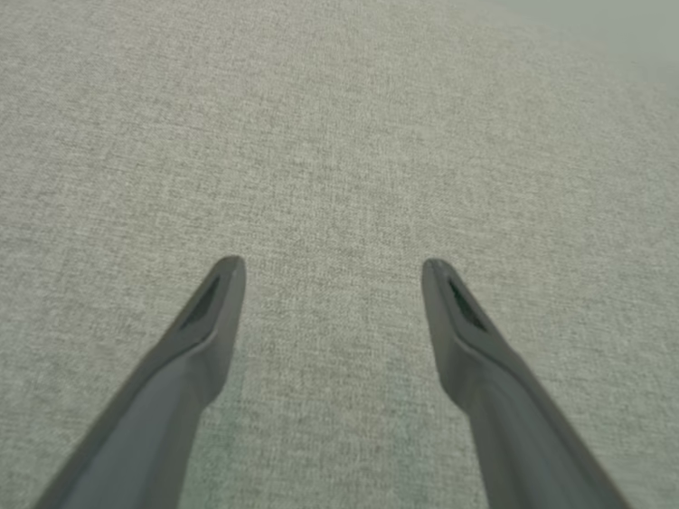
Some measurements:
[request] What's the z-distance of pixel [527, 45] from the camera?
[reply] Pixel [527, 45] sits about 30.5 centimetres away.
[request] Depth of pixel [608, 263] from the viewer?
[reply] About 18.2 centimetres from the camera.
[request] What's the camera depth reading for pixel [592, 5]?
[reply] Depth: 69.5 centimetres.
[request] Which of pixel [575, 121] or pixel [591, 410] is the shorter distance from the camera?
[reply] It looks like pixel [591, 410] is nearer.
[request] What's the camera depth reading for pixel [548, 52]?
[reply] Depth: 30.5 centimetres.
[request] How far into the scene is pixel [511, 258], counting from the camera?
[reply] 17.1 centimetres.
